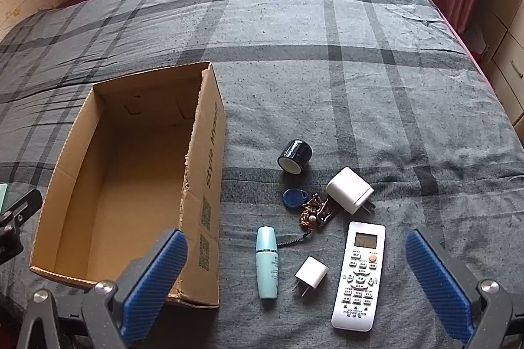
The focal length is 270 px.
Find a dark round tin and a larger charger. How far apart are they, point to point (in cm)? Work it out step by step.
Dark round tin: at (295, 156), depth ≈ 35.1 cm
Larger charger: at (349, 190), depth ≈ 33.3 cm
Offset in the image plane ≈ 8.2 cm
Depth offset = 35.1 − 33.3 = 1.8 cm
Straight-line distance = √(offset in the image plane² + depth offset²) = √(8.2² + 1.8²) = 8.4 cm
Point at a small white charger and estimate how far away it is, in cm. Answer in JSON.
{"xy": [311, 273], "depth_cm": 27.7}
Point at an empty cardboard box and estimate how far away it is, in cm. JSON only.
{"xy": [210, 156], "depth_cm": 31.2}
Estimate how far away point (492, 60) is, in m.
1.03
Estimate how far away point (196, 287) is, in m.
0.21
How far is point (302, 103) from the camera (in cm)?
44.2
